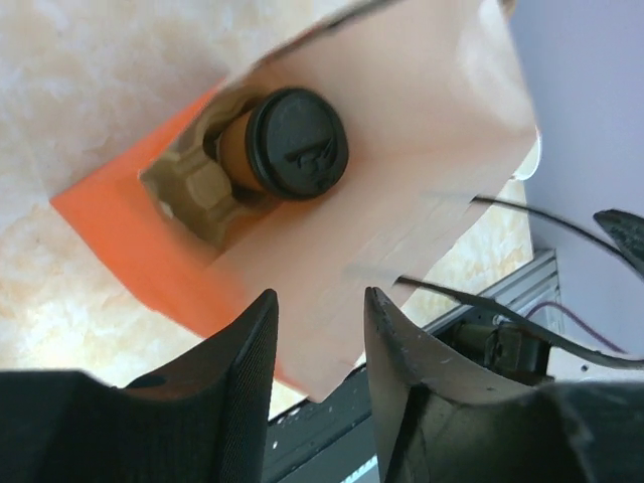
Along the viewing direction, how far away is the point at x=360, y=271?
Answer: ~23.1 cm.
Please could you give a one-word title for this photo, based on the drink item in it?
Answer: Coffee
How far is the brown pulp carrier at x=190, y=186 from where the picture was taken?
Answer: ~36.1 cm.
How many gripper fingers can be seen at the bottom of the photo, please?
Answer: There are two gripper fingers at the bottom of the photo.
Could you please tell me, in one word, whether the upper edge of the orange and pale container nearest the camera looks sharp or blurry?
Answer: Blurry
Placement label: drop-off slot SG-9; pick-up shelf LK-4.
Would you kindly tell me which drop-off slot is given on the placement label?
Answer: The drop-off slot is SG-9.
What's the range from the camera to the takeout coffee at x=295, y=142?
Answer: ~32.8 cm.
Using depth, how far is point x=239, y=190 from the brown pulp carrier at x=190, y=186?
Answer: ~4.6 cm.
